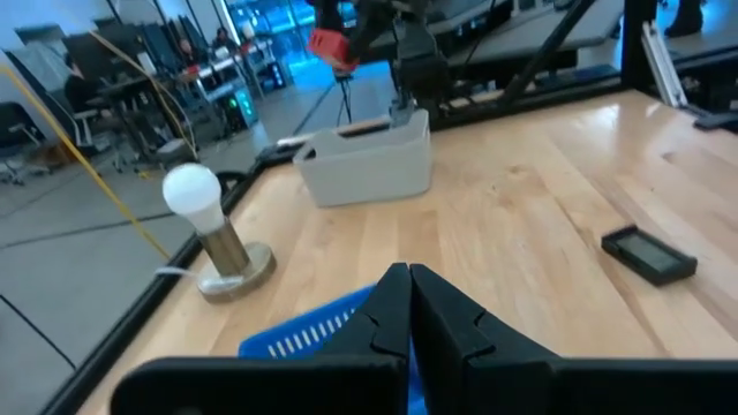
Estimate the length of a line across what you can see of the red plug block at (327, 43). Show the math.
True size ~ 7.4 cm
Edge pixels: (311, 32), (357, 64)
Apparent size = sqrt((357 - 311)**2 + (64 - 32)**2) = 56 px
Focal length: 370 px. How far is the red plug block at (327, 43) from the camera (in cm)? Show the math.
Distance from the camera = focal length * true size / apparent size = 370 * 7.4 / 56 = 48.9 cm
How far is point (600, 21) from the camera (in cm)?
79.8
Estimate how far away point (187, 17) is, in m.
4.474
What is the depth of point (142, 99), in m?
3.866
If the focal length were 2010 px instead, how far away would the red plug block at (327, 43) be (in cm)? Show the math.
Distance from the camera = focal length * true size / apparent size = 2010 * 7.4 / 56 = 265.6 cm
